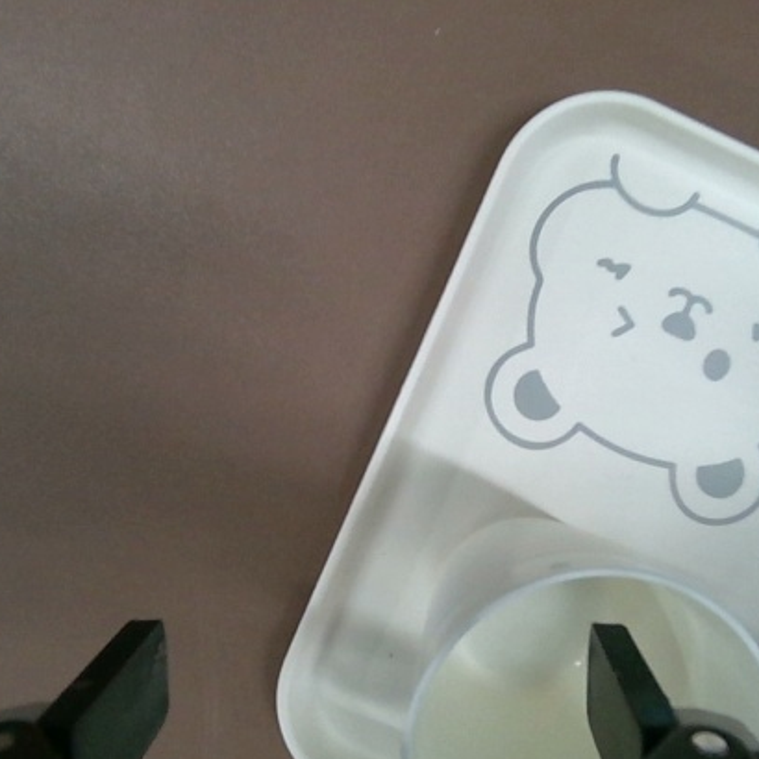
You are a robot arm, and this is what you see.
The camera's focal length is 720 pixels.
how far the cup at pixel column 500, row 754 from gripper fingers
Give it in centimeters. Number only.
5.2
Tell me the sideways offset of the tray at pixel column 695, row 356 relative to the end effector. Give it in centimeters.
9.2 right
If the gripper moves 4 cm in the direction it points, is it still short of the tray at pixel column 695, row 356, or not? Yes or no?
yes
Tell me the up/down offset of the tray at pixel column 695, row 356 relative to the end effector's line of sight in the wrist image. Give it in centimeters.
6.8 up
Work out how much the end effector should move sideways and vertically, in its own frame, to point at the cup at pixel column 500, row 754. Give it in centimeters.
3.1 right, 3.6 down
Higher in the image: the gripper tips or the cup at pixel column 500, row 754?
the gripper tips
